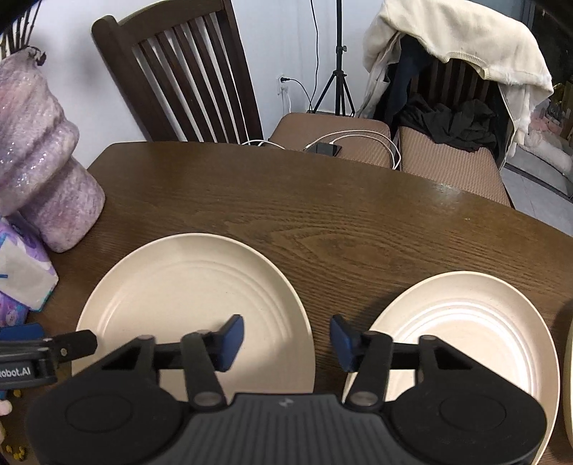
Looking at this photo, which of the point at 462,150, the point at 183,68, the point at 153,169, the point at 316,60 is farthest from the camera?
the point at 316,60

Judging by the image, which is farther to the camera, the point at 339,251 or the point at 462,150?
the point at 462,150

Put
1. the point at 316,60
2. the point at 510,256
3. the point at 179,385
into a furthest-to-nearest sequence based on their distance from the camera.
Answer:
the point at 316,60 → the point at 510,256 → the point at 179,385

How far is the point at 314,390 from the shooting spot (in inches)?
6.71

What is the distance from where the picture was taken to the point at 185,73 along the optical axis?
1.559 ft

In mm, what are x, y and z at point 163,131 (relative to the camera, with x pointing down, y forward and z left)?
(-264, 467, 260)

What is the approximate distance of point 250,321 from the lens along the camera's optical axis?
0.620ft

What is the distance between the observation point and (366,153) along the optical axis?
26.81 inches

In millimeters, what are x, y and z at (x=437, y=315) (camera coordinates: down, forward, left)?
(43, 174, -113)

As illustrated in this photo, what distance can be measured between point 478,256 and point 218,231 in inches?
10.09

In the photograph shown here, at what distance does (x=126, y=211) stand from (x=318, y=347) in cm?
26.3

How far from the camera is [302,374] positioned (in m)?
0.159

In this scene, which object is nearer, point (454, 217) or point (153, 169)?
point (454, 217)

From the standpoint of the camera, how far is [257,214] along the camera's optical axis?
0.254m

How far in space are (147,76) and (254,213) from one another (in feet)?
1.364

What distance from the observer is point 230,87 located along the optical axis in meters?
0.622

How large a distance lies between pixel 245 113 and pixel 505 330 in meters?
0.818

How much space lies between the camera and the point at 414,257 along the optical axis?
0.712 ft

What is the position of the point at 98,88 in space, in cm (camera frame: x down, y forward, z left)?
(-30.0, 30.6, 33.4)

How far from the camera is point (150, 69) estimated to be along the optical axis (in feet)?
1.232

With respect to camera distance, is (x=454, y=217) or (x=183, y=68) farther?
(x=183, y=68)

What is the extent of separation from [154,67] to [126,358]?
0.556 m

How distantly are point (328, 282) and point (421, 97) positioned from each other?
2.868 feet
